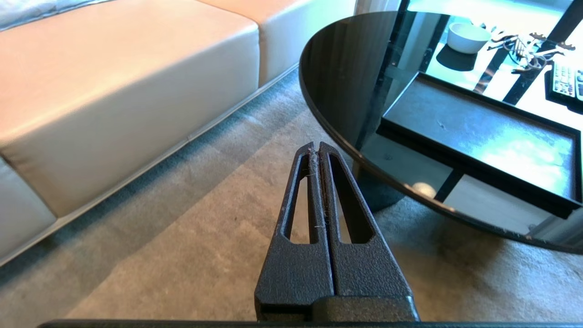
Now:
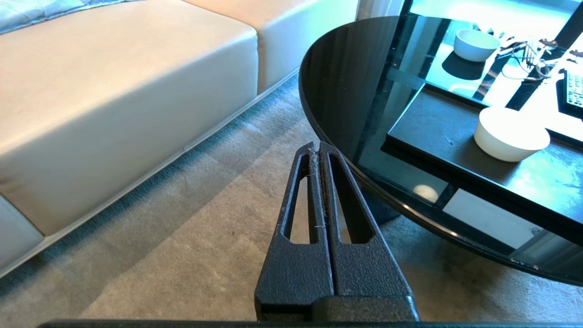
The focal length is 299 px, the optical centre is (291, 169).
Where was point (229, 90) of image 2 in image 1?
[232, 82]
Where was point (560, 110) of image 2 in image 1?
[547, 98]
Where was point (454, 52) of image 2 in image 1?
[447, 44]
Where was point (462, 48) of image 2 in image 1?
[454, 40]
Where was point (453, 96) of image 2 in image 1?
[445, 84]
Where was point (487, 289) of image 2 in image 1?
[479, 270]
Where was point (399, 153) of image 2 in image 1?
[393, 134]
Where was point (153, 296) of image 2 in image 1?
[159, 276]
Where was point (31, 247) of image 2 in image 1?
[44, 228]
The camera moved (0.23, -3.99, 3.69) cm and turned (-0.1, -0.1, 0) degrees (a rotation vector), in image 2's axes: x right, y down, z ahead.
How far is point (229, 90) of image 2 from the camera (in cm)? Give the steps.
Match in image 1: (232, 82)
Lens distortion: small
Corrected for the turn = (232, 82) rotated by (0.1, 0.1, 0) degrees = (233, 81)
Shift in y = 81 - 90 = -9 px, too small to triangulate
Depth by eye ≈ 98.9 cm
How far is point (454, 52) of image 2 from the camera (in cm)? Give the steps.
Match in image 1: (447, 44)
Lens distortion: small
Corrected for the turn = (447, 44) rotated by (0.1, 0.1, 0) degrees = (448, 43)
Shift in y = 43 - 52 = -9 px, too small to triangulate
Depth by eye ≈ 86.9 cm
